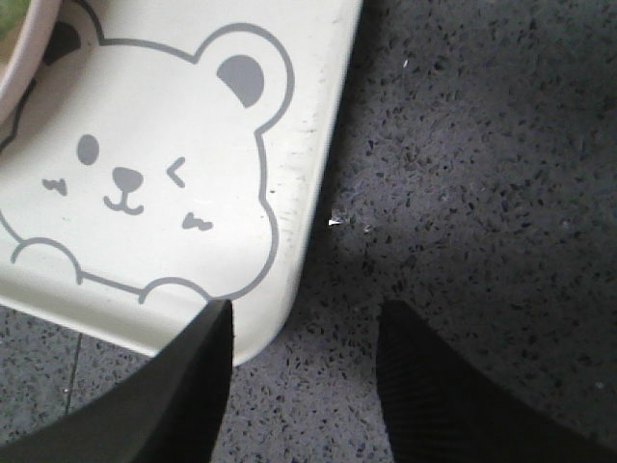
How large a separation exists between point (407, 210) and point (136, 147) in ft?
0.31

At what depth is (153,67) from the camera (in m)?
0.16

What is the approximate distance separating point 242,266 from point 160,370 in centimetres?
7.9

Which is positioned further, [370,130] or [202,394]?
[370,130]

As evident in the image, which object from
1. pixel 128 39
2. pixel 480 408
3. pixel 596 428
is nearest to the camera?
pixel 480 408

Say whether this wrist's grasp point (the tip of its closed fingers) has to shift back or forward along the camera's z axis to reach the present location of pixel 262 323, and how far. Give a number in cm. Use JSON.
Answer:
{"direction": "forward", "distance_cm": 3.9}

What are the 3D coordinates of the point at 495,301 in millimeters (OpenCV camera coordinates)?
(57, 26, 148)

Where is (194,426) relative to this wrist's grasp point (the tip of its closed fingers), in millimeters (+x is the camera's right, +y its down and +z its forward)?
(-21, 8, -33)

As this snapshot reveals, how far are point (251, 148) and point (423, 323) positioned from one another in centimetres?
8.3

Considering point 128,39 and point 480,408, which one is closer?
point 480,408

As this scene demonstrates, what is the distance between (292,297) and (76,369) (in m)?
0.10

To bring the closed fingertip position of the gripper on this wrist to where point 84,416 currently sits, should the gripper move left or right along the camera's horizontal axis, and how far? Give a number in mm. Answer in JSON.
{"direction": "left", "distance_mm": 32}

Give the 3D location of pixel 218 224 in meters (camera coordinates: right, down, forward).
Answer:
(-0.031, 0.002, 0.163)

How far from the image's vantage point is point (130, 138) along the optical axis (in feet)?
0.55

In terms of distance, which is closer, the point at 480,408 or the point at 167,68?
the point at 480,408

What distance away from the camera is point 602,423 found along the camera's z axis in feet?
0.47

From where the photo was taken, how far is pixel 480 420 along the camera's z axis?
0.230ft

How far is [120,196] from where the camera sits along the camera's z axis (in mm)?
171

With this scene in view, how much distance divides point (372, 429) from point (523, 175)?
0.10 meters

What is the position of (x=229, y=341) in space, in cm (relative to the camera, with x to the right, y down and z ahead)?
(-1.9, 3.0, 11.7)

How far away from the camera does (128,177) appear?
17.0 cm

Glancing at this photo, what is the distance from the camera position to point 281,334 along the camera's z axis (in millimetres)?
165

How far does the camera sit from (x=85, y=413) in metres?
0.07

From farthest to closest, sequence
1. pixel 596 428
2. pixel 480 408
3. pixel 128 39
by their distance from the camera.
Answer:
pixel 128 39, pixel 596 428, pixel 480 408

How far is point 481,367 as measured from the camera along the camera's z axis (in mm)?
151

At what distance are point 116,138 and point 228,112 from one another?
43 mm

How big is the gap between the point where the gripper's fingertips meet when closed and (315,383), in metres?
0.05
